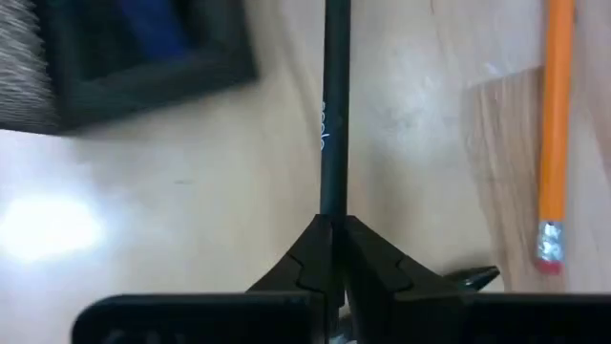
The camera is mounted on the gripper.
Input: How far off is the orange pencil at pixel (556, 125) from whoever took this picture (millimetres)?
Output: 113 millimetres
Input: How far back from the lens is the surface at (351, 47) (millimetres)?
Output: 130 millimetres
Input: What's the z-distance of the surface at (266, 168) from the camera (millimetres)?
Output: 135 millimetres
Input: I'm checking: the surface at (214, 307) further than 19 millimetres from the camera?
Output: yes
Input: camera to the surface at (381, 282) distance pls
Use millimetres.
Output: 62 millimetres
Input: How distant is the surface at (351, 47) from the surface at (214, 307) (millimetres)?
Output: 121 millimetres
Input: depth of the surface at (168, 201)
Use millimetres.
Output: 144 millimetres
